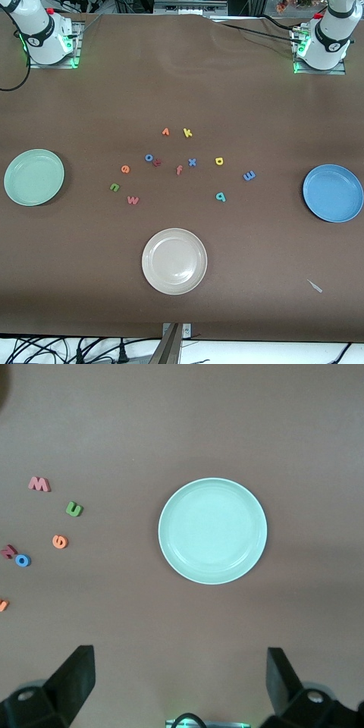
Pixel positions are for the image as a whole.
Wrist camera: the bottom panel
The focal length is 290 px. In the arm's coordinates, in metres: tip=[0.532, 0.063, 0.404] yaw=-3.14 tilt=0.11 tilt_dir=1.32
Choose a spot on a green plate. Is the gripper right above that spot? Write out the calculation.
Green plate: at (212, 532)
Spot straight below the gripper: (200, 532)
Gap right in the image: about 0.022 m
Gap up in the image: about 0.000 m
Image right, in the arm's axes = (cos(yaw), sin(yaw)) = (cos(-3.14), sin(-3.14)) = (-1.000, -0.002)
Image up, in the arm's axes = (-sin(yaw), cos(yaw)) = (0.002, -1.000)
Move = gap right * image right + gap up * image up = 0.022 * (-1.000, -0.002) + 0.000 * (0.002, -1.000) = (-0.022, 0.000) m
New position = tip + move = (0.532, 0.063) + (-0.022, 0.000) = (0.510, 0.063) m
Length of the move = sqrt((-0.022)^2 + 0.000^2) = 0.022 m
Lined up (within 0.02 m)? 0.022 >= 0.02, so no
